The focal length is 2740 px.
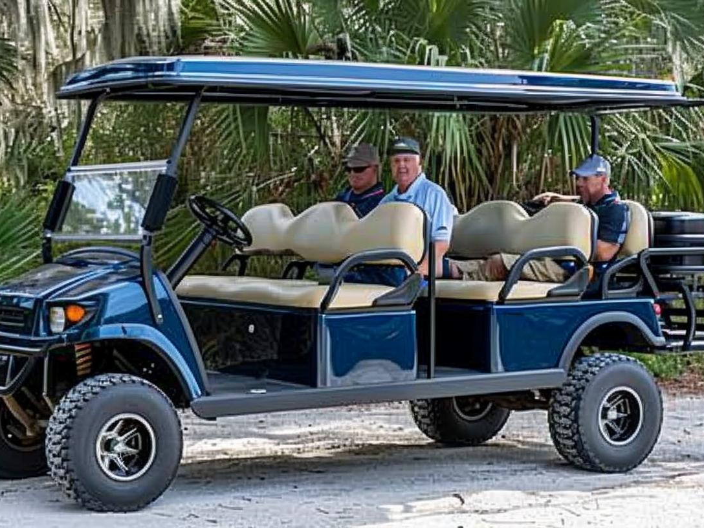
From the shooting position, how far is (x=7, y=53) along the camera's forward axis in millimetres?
19723

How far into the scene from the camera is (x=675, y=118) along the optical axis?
19313 mm

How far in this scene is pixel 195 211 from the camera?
1200 centimetres

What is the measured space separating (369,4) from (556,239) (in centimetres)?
488

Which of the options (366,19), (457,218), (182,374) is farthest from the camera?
(366,19)

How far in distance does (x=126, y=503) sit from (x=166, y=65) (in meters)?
1.78

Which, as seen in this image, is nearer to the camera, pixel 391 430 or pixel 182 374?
pixel 182 374

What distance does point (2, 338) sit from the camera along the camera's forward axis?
1165 centimetres

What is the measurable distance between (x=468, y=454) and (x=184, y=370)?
323cm

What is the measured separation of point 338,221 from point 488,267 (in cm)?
103

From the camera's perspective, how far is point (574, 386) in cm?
1319

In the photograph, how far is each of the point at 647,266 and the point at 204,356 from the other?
2.54m

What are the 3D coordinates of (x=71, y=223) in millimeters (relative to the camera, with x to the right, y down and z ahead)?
(-1290, -186, 12607)

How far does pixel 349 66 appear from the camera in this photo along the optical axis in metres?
11.8

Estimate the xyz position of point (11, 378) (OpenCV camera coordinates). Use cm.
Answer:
(-145, 49, 1170)

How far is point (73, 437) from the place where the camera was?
1096 centimetres

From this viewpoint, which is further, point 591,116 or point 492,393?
point 591,116

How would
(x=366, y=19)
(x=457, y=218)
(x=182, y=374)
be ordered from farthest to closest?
1. (x=366, y=19)
2. (x=457, y=218)
3. (x=182, y=374)

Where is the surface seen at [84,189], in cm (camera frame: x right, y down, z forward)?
(-122, -34, 1248)

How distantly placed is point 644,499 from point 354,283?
5.95ft

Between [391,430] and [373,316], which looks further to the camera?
[391,430]

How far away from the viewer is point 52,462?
11.1m

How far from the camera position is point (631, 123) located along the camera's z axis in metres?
18.5
